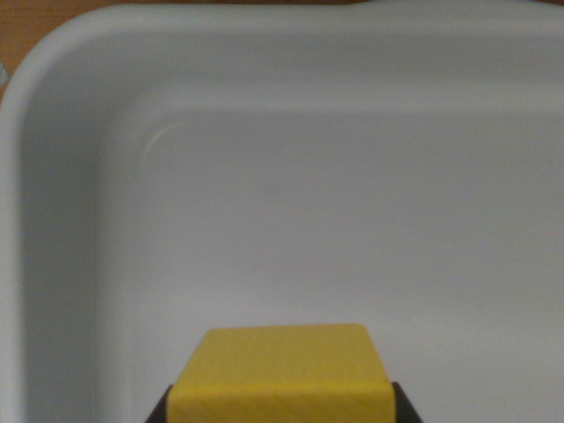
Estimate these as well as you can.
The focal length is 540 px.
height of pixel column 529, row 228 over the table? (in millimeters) around 0 millimeters
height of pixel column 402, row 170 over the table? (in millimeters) around 0 millimeters
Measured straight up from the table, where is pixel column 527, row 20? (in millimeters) around 122 millimeters
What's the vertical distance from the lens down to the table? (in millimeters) around 457 millimeters
